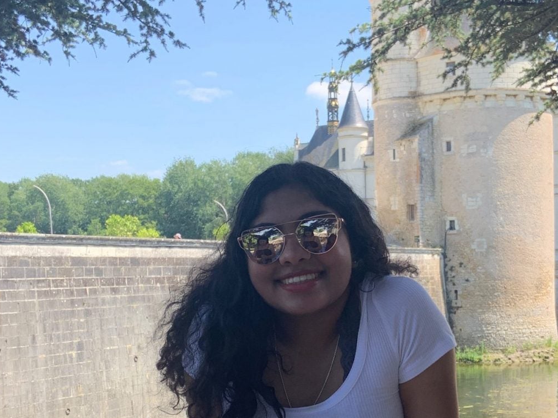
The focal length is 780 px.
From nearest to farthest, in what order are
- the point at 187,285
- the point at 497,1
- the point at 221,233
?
1. the point at 187,285
2. the point at 221,233
3. the point at 497,1

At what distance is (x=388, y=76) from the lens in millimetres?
24788

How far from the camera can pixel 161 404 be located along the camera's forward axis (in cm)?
1364

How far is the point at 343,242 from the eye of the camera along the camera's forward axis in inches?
75.5

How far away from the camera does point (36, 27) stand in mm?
5328

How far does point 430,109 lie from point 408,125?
33.9 inches

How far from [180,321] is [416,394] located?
26.5 inches

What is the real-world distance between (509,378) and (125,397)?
1131 cm

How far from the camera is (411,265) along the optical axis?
2326mm

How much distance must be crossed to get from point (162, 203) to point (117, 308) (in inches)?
1492

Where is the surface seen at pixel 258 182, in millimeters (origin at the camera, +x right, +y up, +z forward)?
(-52, 70, 2028)

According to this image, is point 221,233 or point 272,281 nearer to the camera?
point 272,281

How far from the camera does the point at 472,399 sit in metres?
17.6

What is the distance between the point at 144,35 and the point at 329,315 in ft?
13.9

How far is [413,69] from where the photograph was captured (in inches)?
975

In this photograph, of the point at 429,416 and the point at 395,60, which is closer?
the point at 429,416

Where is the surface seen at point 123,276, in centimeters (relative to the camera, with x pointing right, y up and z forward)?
(-267, -117, 1357)

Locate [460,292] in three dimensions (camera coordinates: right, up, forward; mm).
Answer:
(5620, -2592, 24153)

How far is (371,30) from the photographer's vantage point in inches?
290

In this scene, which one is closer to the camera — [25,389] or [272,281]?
[272,281]

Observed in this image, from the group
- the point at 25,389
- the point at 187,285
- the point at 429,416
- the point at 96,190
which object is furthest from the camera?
the point at 96,190

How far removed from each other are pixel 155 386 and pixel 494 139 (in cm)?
1414

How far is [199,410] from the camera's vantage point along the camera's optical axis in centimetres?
190
